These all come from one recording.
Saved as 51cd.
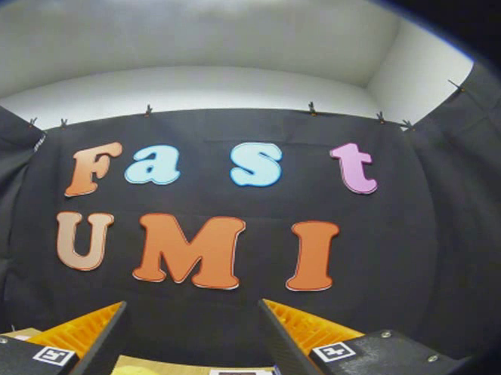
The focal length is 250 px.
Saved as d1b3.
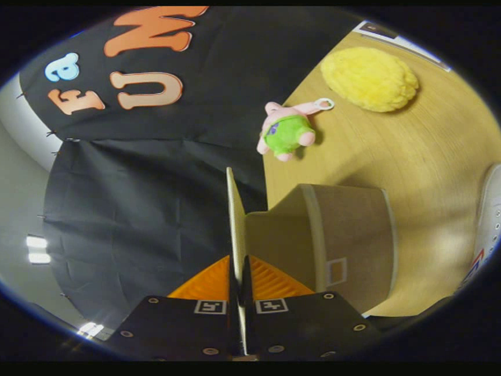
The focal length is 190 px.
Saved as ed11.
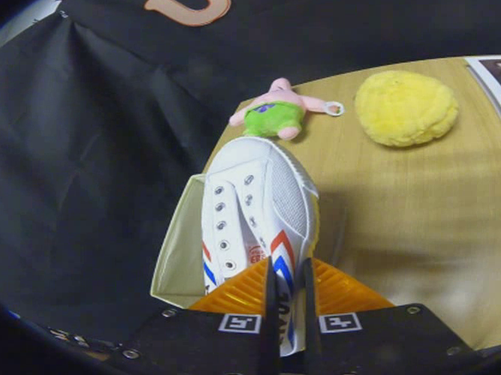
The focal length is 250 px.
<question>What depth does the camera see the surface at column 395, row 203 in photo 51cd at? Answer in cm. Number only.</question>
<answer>73.0</answer>
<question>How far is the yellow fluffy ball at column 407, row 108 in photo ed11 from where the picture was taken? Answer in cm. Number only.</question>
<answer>25.9</answer>
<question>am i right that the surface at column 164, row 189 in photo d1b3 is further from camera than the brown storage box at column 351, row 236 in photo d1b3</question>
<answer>Yes</answer>
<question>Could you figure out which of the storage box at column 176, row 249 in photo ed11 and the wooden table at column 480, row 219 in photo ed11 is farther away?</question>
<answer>storage box</answer>
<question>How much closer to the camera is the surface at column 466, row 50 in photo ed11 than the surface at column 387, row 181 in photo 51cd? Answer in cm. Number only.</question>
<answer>39.2</answer>
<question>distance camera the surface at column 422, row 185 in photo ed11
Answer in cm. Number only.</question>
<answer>27.8</answer>
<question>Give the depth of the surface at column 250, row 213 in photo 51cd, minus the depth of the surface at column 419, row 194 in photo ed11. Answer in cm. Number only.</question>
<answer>45.7</answer>
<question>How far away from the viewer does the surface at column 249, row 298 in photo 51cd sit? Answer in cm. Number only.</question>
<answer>64.6</answer>
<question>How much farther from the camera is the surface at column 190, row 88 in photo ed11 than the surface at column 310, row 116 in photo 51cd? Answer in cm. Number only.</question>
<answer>13.5</answer>
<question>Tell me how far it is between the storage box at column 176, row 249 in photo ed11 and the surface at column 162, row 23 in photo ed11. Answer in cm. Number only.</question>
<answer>82.0</answer>
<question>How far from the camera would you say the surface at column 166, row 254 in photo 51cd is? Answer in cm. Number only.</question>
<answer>69.6</answer>
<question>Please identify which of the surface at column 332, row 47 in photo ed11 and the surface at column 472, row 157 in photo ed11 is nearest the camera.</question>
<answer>surface at column 472, row 157 in photo ed11</answer>
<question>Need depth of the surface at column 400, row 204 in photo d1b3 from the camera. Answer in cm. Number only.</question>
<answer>20.7</answer>
